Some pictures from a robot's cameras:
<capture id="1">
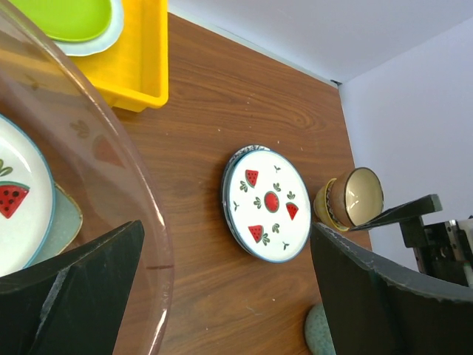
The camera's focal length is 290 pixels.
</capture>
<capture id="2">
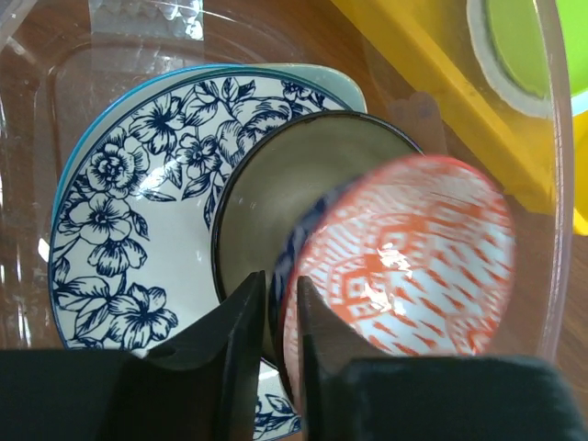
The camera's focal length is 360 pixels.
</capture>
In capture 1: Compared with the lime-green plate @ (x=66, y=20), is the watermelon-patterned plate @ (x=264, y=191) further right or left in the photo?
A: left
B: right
B
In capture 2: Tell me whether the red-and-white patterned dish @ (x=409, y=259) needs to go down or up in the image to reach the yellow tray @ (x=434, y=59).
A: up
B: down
A
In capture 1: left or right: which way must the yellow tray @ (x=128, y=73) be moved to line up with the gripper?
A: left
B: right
B
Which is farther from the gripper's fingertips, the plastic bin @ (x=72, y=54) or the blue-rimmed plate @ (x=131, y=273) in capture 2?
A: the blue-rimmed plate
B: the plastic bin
B
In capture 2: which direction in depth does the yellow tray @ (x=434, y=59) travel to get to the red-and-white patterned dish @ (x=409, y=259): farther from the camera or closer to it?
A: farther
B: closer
B
